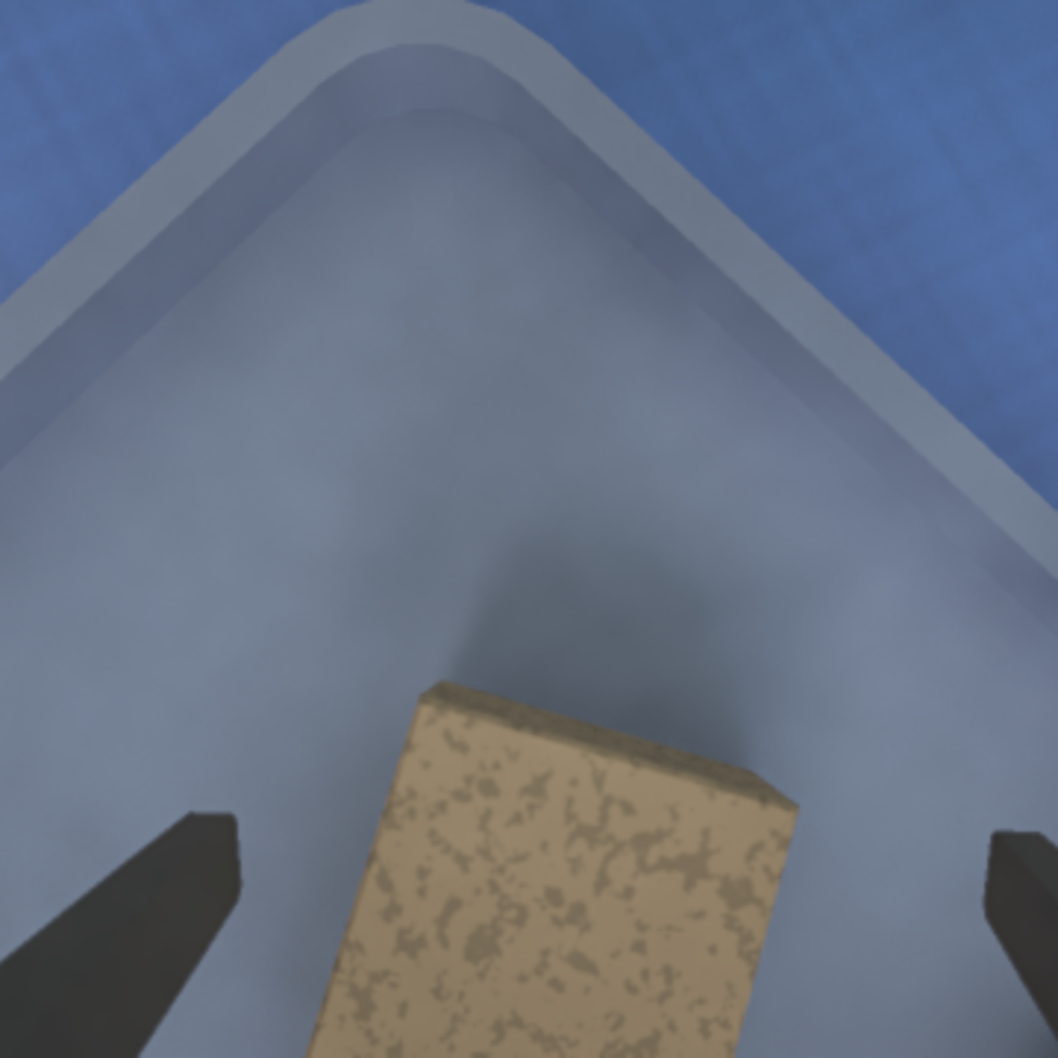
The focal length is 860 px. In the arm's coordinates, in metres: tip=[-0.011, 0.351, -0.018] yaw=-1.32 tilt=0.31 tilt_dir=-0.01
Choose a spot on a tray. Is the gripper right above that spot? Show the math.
Tray: pixel (386, 506)
Spot straight below the gripper: (608, 852)
Offset right in the image ≈ -0.036 m
Offset up in the image ≈ 0.046 m
Image right, in the arm's axes = (cos(yaw), sin(yaw)) = (cos(-1.32), sin(-1.32)) = (0.248, -0.969)
Image up, in the arm's axes = (-sin(yaw), cos(yaw)) = (0.969, 0.248)
Move = offset right × image right + offset up × image up = -0.036 × (0.248, -0.969) + 0.046 × (0.969, 0.248) = (0.036, 0.046) m
Goal = tip + move = (-0.011, 0.351) + (0.036, 0.046) = (0.025, 0.397) m
Length of the move = √(0.036² + 0.046²) = 0.058 m
Lined up (within 0.02 m)? 0.058 ≥ 0.02, so no
